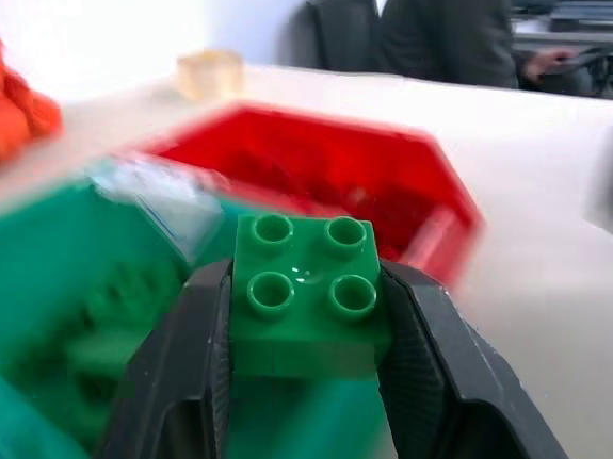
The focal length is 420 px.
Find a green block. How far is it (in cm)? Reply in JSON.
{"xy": [308, 309], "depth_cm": 8.5}
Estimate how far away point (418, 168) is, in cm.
26.8
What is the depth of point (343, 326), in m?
0.082
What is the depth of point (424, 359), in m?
0.064
